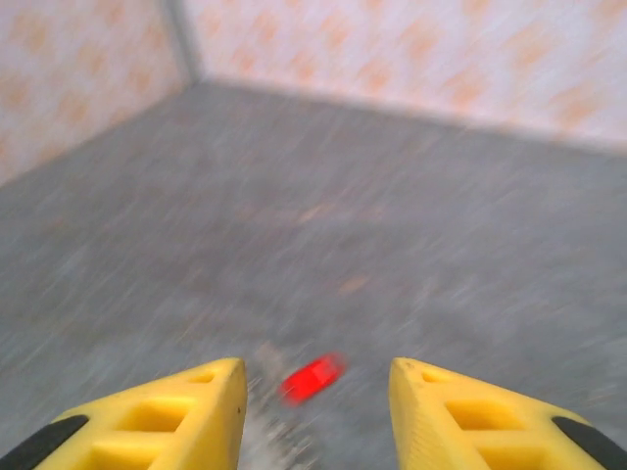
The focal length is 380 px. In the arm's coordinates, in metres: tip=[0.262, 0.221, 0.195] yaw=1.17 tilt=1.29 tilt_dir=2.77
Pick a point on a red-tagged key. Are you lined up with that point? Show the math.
Red-tagged key: pixel (320, 372)
Where the gripper would land if it went straight down: below the image
Offset right in the image ~ -0.021 m
Offset up in the image ~ 0.099 m
Image right, in the arm's axes = (cos(yaw), sin(yaw)) = (cos(1.17), sin(1.17)) = (0.390, 0.921)
Image up, in the arm's axes = (-sin(yaw), cos(yaw)) = (-0.921, 0.390)
Move = offset right * image right + offset up * image up = -0.021 * (0.390, 0.921) + 0.099 * (-0.921, 0.390) = (-0.099, 0.019) m
Goal = tip + move = (0.262, 0.221) + (-0.099, 0.019) = (0.163, 0.240) m
Distance to move = sqrt((-0.099)**2 + 0.019**2) = 0.101 m
Lined up (within 0.02 m)? 0.101 >= 0.02, so no
